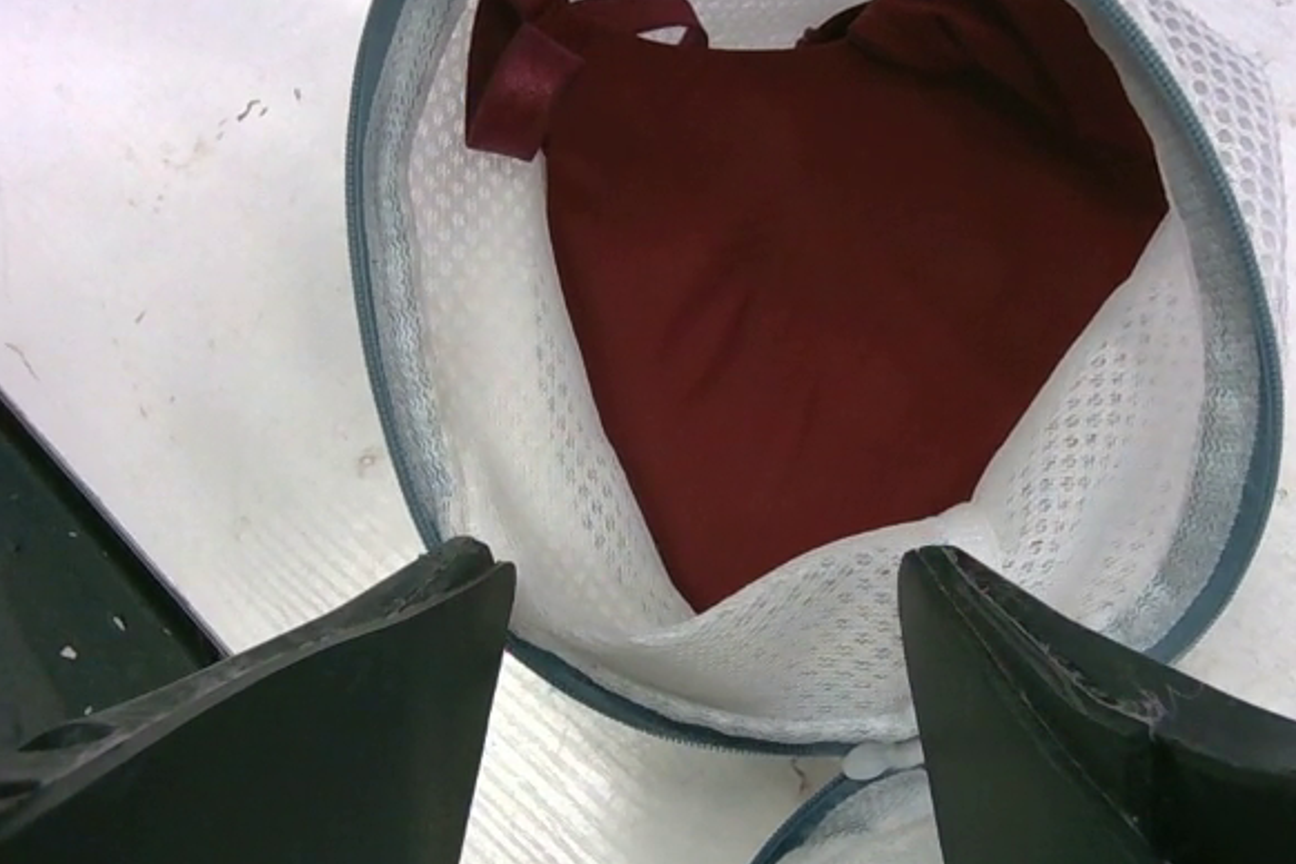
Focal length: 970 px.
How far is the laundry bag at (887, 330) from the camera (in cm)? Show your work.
Actual size ≈ 14.4 cm
Endpoints: (361, 330), (1277, 330)
Size in pixels = 1277 - 361 = 916 px
Distance = focal length × actual size / size in pixels = 970 × 14.4 / 916 = 15.2 cm
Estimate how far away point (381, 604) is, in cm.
11.1
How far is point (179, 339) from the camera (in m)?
0.277
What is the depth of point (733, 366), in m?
0.202
